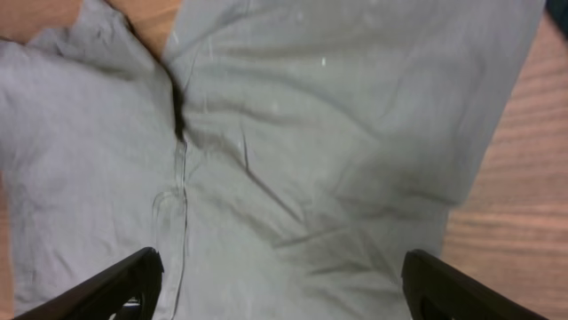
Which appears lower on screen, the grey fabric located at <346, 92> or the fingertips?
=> the fingertips
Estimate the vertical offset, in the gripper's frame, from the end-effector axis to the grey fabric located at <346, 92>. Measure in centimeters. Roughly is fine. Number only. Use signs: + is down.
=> -2
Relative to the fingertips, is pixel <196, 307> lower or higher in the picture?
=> lower
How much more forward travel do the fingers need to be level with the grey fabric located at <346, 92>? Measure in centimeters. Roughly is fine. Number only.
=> 18
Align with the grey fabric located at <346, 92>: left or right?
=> right
